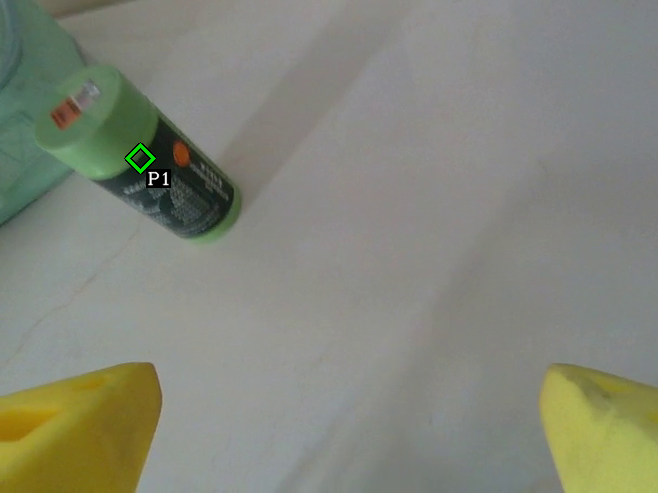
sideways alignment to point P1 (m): left 0.100
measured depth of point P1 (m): 0.202
